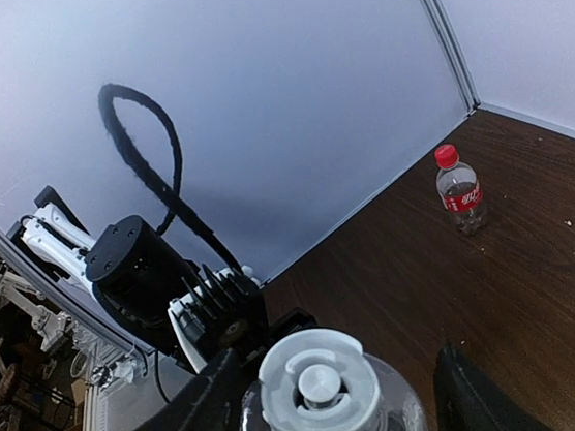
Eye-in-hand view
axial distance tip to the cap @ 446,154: 371 millimetres
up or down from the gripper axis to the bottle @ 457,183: Down
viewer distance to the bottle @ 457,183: 472 millimetres
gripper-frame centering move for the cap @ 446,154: Right 150 millimetres / down 64 millimetres
